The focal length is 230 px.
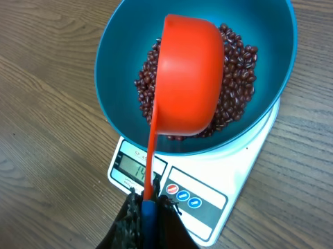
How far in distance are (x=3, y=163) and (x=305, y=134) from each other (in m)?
0.478

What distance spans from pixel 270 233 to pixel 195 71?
0.205m

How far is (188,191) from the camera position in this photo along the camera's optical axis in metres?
0.245

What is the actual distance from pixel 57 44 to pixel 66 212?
28.9cm

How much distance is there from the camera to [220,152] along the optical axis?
0.225 metres

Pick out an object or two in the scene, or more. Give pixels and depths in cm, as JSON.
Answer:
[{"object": "bowl", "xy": [116, 55], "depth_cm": 22.9}, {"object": "scoop", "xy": [188, 76], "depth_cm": 9.8}]

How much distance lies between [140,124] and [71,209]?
7.88 inches

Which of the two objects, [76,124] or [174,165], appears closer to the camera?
[174,165]

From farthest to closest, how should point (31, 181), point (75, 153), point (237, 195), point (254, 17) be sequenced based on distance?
point (31, 181)
point (75, 153)
point (237, 195)
point (254, 17)

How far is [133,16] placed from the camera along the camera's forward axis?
0.224 m

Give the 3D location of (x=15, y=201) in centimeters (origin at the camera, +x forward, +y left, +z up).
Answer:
(37.5, 26.3, -13.4)

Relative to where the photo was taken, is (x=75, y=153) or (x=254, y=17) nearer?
(x=254, y=17)

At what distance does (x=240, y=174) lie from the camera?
0.741ft

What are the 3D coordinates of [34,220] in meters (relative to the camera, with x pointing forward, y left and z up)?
(0.351, 0.214, -0.155)

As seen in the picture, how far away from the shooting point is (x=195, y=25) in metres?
0.107

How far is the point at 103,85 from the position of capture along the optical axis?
215 millimetres

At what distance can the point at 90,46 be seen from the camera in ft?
1.184

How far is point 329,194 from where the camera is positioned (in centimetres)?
21.5
